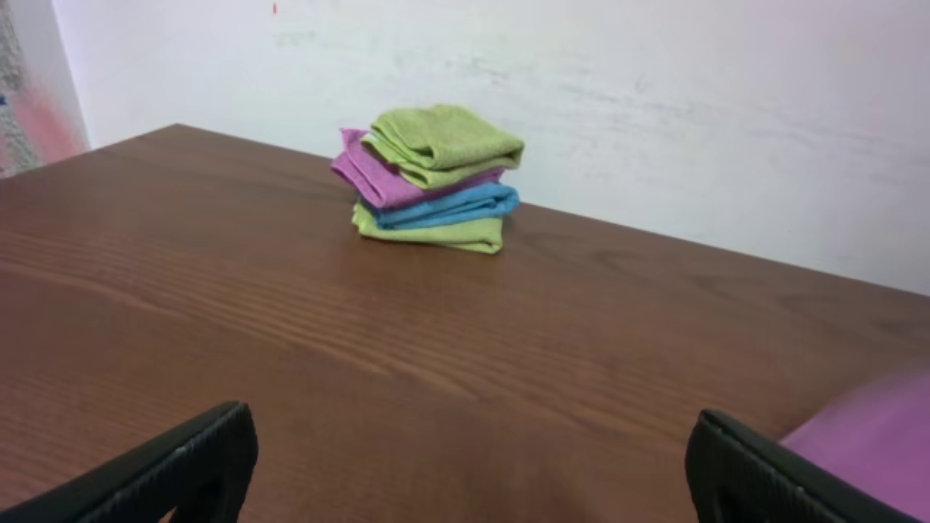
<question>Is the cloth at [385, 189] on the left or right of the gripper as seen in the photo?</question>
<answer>left</answer>
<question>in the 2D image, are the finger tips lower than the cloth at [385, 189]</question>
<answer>yes</answer>
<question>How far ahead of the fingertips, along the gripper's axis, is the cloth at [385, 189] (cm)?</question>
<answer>35.7cm</answer>
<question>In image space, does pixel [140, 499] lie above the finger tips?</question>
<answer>no</answer>
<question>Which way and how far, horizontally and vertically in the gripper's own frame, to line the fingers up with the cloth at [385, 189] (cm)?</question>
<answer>7.9cm left and 6.2cm down</answer>
